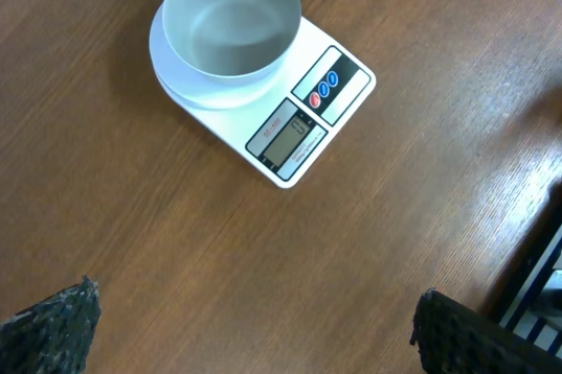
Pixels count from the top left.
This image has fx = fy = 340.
(1) Are you pointing at the scale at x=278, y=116 closely enough that the miss is under 1 cm?
Solution: no
(2) Sideways adjustment for the display? Reply in plain English.
Solution: Looks like 3.4 cm to the right.
(3) How much farther forward along the tool axis is the scale than the fingertips? Reply in plain English.
Solution: Roughly 26.7 cm ahead of the tips.
(4) How much does the wrist need to advance for the fingertips to be even with the display? Reply in plain English.
Solution: About 26.0 cm.
